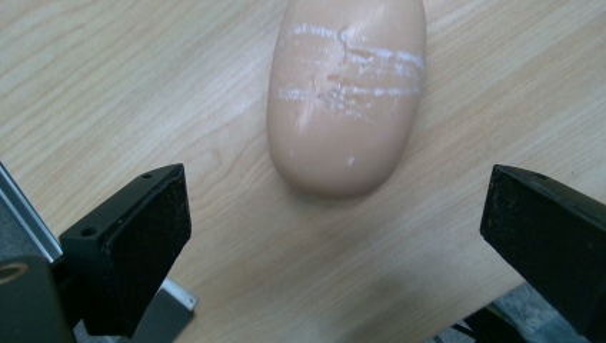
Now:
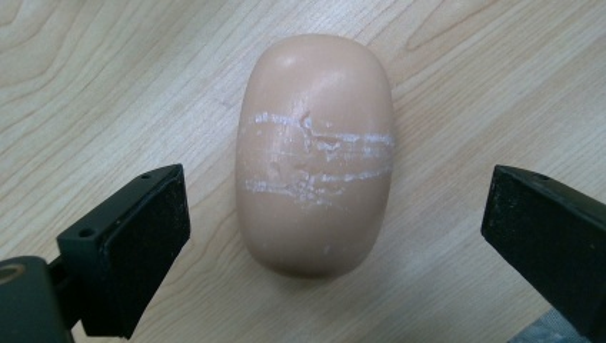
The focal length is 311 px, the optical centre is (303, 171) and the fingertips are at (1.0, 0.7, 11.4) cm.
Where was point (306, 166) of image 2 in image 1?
[339, 76]
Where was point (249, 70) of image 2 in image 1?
out of view
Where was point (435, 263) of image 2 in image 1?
[452, 202]
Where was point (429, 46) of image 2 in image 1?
out of view
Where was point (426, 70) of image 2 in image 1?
[462, 9]
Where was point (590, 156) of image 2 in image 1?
out of view
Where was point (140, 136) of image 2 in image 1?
[181, 53]
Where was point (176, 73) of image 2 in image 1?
out of view
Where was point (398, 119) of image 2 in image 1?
[429, 55]
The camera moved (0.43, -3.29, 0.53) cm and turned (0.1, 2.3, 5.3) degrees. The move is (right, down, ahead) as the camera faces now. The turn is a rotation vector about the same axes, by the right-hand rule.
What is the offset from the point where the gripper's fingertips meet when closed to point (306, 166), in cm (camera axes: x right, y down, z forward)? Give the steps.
Match in image 1: (339, 76)
Lens distortion: small
Corrected for the turn = (339, 76) rotated by (-0.1, -2.3, -5.3) degrees = (318, 75)
Shift in y = 75 − 166 = -91 px
Pixels from centre = 75 − 171 = -96 px
Depth = (focal length × move down − pixels from centre × move ahead) / shift = (311 × (-3.29) − (-96) × 0.53) / (-91) = (-1023.19 − (-50.88)) / (-91) = -972.31 / (-91) = 10.7 cm
Right of the camera = (x − centre x) × depth / focal length = (306 − 303) × 10.7 / 311 = 0.1 cm
Down from the camera = (y − centre y) × depth / focal length = (166 − 171) × 10.7 / 311 = -0.2 cm
From the fingertips = (right, down, depth) − fingertips = (0.1, -0.2, 10.7) − (1.0, 0.7, 11.4) = (-0.9, -0.9, -0.7) cm
Between the fingers? maybe
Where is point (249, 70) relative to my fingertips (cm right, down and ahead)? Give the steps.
Match in image 1: out of view, so can't triangulate
Depth by eye ≈ 13.1 cm
Right of the camera = (x − centre x) × depth / focal length = (249 − 303) × 13.1 / 311 = -2.3 cm
Down from the camera = (y − centre y) × depth / focal length = (70 − 171) × 13.1 / 311 = -4.3 cm
From the fingertips = (right, down, depth) − fingertips = (-2.3, -4.3, 13.1) − (1.0, 0.7, 11.4) = (-3.3, -5.0, 1.7) cm
Between the fingers? no
